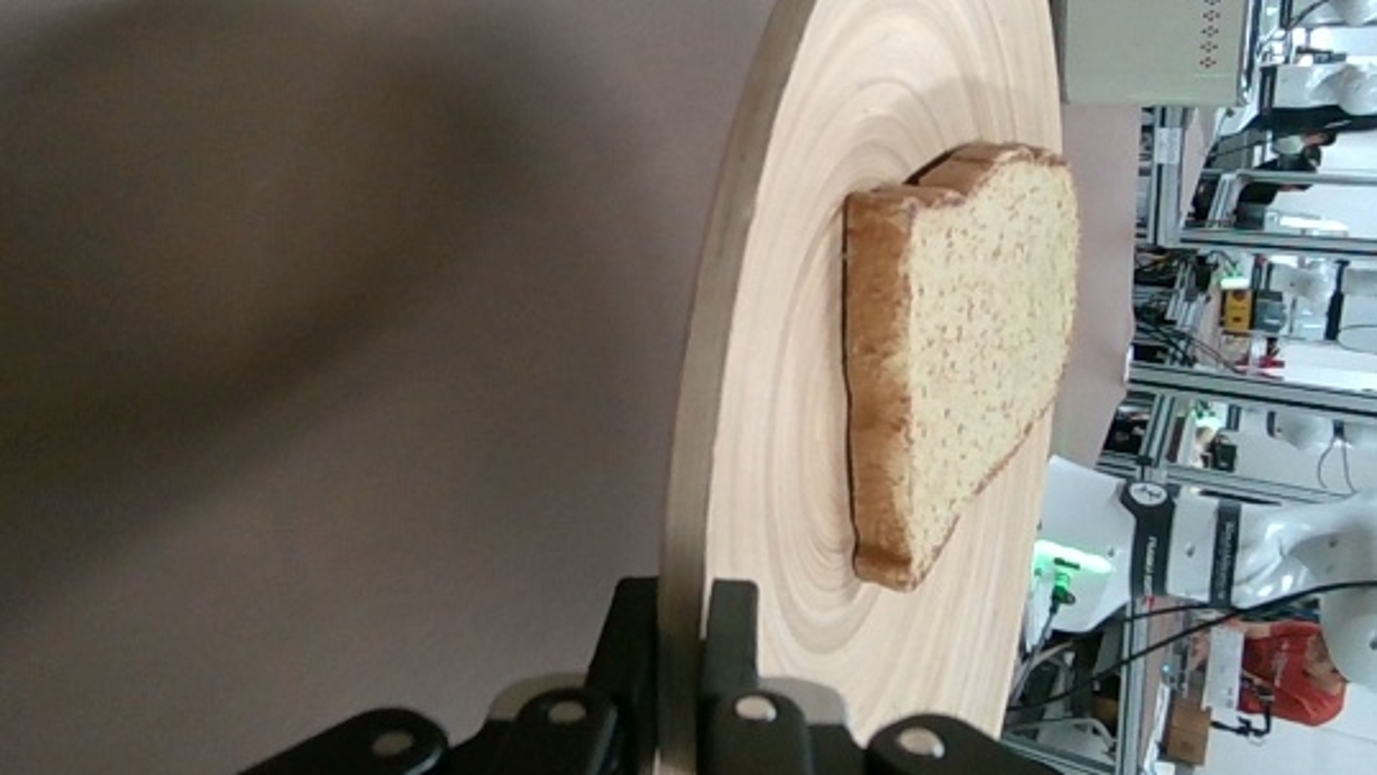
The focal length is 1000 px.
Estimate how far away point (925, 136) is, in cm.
27.0
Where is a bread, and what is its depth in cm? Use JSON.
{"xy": [961, 262], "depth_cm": 26.4}
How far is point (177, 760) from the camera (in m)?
0.236
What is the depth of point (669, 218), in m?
0.400
